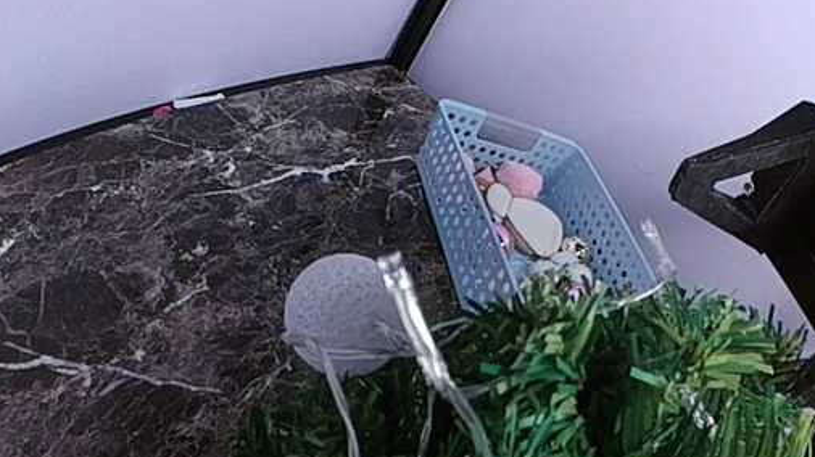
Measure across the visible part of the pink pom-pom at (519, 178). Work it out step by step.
True size ≈ 5.3 cm
Edge pixels: (504, 163), (536, 195)
Size in pixels = √((536 − 504)² + (195 − 163)²) = 45 px
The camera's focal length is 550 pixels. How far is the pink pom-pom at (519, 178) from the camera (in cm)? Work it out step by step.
Distance = focal length × true size ÷ size in pixels = 550 × 5.3 ÷ 45 = 64.8 cm
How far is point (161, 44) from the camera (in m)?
0.464
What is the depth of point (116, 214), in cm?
39.9
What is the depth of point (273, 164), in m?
0.517
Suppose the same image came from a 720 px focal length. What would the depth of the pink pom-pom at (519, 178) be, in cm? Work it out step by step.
Distance = focal length × true size ÷ size in pixels = 720 × 5.3 ÷ 45 = 84.8 cm
